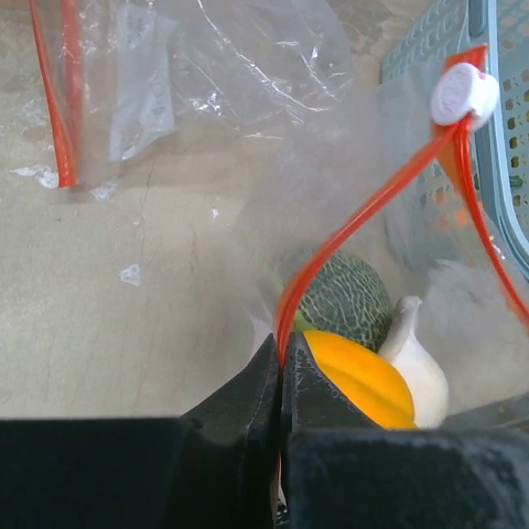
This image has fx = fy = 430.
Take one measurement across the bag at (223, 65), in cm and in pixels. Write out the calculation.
Real span: about 28.1 cm
Edges: (47, 95), (349, 44)
Apparent span = sqrt((349 - 47)^2 + (95 - 44)^2) = 306 px
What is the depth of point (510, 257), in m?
0.27
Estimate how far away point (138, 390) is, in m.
0.33
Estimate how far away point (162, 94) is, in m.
0.36
